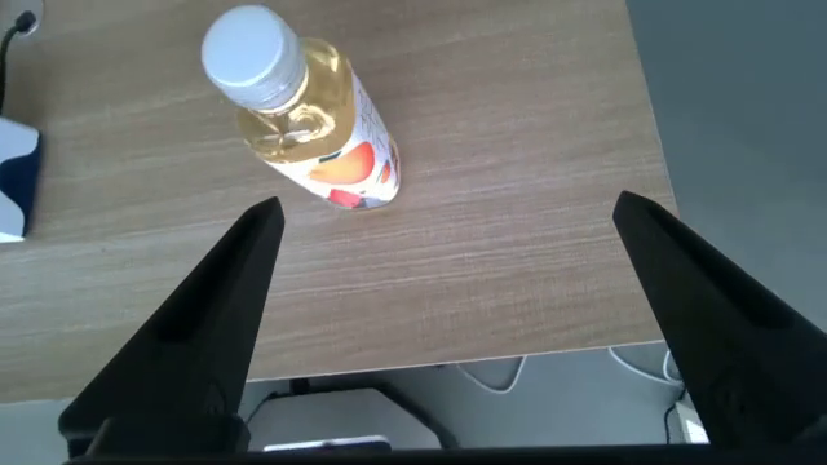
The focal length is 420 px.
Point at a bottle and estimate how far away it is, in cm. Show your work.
Position in the image: (312, 127)
Edge pixels: (247, 142), (357, 78)
Span in the image = sqrt((357 - 247)^2 + (142 - 78)^2) = 127 px
Real span ≈ 6.4 cm
Distance from the camera = focal length * real span / span in the image = 420 * 6.4 / 127 = 21.2 cm
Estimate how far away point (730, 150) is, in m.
1.018
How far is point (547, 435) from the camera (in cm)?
98.3
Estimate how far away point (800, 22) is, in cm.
103.3
